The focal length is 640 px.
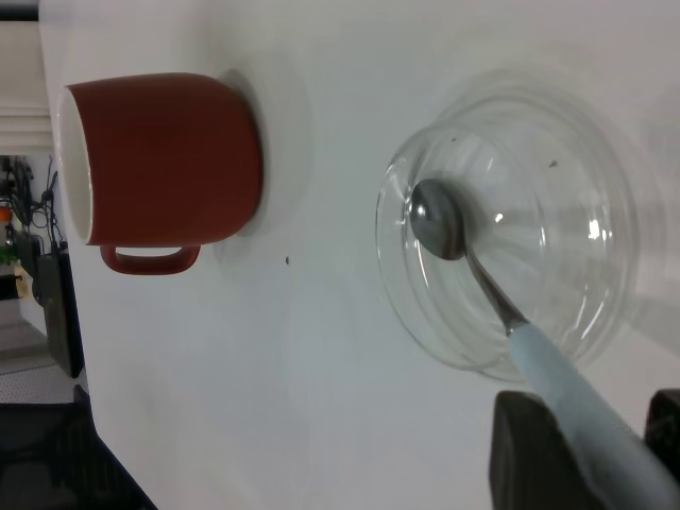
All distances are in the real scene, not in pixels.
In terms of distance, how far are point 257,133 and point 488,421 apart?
19.7 cm

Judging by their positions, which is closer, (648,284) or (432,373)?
(648,284)

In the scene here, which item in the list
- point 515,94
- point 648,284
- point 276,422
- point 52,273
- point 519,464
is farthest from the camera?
point 52,273

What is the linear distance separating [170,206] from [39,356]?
2.691 metres

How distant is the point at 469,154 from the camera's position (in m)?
0.215

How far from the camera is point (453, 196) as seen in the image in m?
0.219

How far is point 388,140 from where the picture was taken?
25.1 centimetres

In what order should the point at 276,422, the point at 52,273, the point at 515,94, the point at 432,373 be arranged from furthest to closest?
1. the point at 52,273
2. the point at 276,422
3. the point at 432,373
4. the point at 515,94

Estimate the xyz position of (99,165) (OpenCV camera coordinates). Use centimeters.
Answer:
(-10.7, -4.4, 29.8)

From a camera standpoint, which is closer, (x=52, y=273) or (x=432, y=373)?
(x=432, y=373)

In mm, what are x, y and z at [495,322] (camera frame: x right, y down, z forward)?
(54, 21, 216)

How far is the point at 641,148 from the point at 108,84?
0.254m

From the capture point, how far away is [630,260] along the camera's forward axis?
6.73 inches

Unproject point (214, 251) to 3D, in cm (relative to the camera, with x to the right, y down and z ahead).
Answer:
(-8.0, -0.6, 42.9)

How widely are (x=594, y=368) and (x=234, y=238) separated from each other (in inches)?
9.97

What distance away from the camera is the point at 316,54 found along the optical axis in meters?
0.286

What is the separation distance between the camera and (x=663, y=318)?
0.542ft

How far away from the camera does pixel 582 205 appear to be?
0.592 ft

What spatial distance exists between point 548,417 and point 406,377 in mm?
154

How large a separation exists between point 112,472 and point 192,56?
208.4cm

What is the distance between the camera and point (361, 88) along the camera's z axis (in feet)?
0.856

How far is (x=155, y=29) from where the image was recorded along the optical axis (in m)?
0.462

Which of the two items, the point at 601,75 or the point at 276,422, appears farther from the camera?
the point at 276,422
